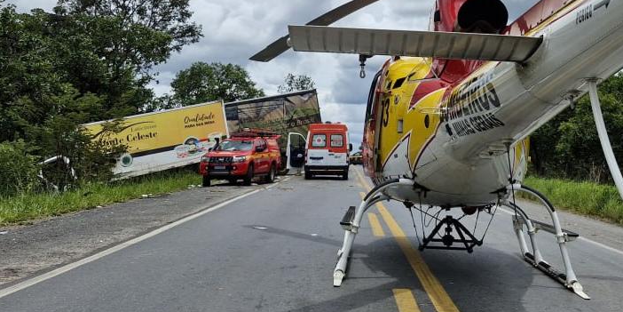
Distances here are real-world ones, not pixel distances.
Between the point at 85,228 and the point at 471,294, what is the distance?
7.23 meters

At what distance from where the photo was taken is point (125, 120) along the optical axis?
23.3 m

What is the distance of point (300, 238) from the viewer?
857cm

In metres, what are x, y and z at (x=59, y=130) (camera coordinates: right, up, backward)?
(-7.66, 0.78, -16.63)

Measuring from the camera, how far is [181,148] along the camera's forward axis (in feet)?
81.7

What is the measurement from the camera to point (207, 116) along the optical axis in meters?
25.6

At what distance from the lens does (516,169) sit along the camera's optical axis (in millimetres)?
5288

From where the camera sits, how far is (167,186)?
775 inches

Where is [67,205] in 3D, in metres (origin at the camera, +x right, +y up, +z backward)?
(-5.66, -1.15, -12.64)

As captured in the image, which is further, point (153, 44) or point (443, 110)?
point (153, 44)

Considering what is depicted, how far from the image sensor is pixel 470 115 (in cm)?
408

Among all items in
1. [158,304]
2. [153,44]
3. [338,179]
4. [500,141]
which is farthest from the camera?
[153,44]

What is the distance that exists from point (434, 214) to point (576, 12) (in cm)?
877

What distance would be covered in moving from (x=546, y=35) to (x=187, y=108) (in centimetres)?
2301

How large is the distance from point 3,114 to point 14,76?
1809 millimetres

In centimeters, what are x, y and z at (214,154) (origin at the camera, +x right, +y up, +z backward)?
(-397, 7, -2228)

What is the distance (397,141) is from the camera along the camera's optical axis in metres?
5.69

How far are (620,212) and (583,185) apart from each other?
3850 mm

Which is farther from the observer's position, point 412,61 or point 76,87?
point 76,87

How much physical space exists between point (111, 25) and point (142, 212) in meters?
23.6

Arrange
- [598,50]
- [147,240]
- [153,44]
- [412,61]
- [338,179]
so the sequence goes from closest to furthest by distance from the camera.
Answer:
[598,50], [412,61], [147,240], [338,179], [153,44]

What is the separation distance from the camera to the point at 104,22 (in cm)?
3254

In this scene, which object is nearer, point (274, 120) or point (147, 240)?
point (147, 240)
